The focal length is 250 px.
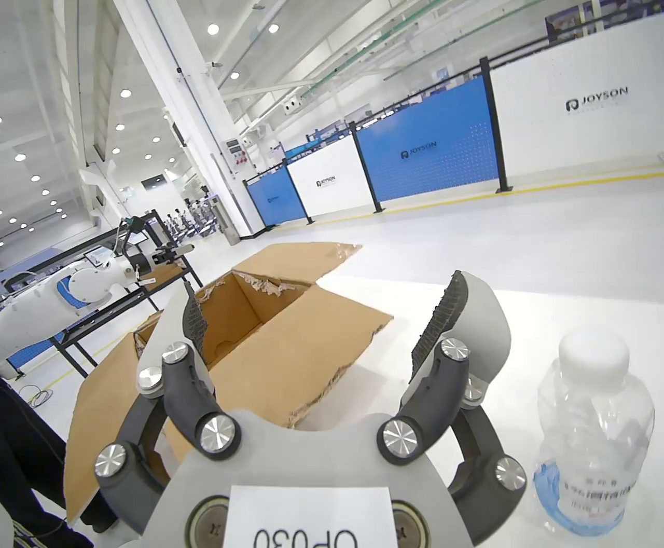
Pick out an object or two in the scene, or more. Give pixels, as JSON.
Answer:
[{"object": "bottle", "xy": [592, 430]}, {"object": "box", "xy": [248, 332]}]

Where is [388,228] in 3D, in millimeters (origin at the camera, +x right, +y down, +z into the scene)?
(747, -420, 2720)

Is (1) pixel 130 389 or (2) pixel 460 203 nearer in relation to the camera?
(1) pixel 130 389

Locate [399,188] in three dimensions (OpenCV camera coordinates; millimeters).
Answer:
(987, -975, 3087)

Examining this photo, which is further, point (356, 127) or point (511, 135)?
point (356, 127)

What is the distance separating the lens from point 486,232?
6.127ft

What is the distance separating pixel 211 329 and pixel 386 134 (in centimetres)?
301.3

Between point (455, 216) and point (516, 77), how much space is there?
1240mm

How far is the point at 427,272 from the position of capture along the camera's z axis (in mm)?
1709

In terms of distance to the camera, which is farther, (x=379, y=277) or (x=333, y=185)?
(x=333, y=185)

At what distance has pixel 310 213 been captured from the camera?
4.28 metres

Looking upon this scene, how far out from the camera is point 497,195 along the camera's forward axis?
237.2 cm

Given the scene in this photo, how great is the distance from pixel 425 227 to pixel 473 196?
750 mm

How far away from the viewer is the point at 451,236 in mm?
2016

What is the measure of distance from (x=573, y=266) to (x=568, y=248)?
0.623 feet

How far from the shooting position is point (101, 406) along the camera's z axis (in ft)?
1.04

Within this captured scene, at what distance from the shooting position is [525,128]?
6.657 ft

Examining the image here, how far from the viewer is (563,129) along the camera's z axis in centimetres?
186.1
